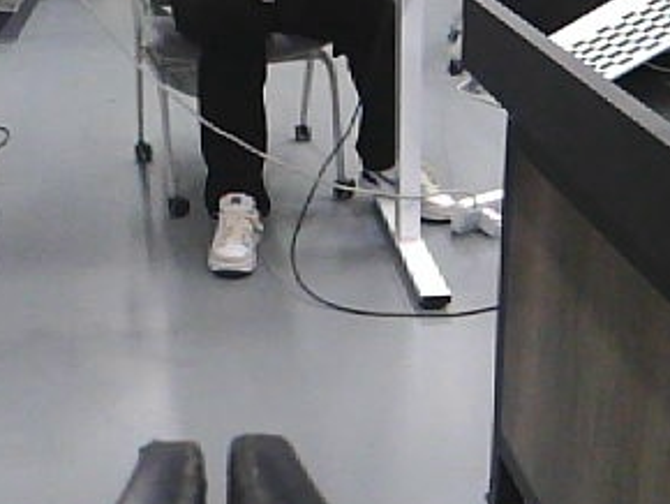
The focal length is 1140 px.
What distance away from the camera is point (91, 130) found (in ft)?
11.67

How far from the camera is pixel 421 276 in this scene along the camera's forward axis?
239.7 centimetres

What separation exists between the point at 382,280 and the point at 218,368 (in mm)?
494

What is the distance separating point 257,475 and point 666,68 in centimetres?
132.1

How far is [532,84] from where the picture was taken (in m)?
1.27

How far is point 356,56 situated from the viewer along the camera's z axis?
2.61m

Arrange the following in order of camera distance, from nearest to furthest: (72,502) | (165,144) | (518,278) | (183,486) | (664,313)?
(183,486) → (664,313) → (518,278) → (72,502) → (165,144)

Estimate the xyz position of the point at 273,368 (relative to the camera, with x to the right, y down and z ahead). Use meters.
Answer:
(-0.113, 0.216, 2.112)

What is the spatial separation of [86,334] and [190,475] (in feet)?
7.25

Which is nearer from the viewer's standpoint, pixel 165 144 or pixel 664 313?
pixel 664 313

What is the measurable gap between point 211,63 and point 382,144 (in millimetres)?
455

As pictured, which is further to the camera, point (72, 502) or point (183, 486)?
point (72, 502)

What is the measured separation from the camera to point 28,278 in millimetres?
2515

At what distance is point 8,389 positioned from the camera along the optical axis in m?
2.06

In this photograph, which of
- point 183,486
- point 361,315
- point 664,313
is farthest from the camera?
point 361,315

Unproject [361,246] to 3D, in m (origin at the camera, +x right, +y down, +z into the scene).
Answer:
(0.059, -0.014, 2.632)

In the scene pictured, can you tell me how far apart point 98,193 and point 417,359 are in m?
1.23

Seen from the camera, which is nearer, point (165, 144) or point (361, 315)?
point (361, 315)

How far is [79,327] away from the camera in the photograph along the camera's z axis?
2282 millimetres

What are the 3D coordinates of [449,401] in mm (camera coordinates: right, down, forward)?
(194, 256, 2003)

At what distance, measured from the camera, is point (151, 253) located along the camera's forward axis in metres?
2.63

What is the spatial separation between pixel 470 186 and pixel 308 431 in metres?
1.23

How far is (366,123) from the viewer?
271.3 cm
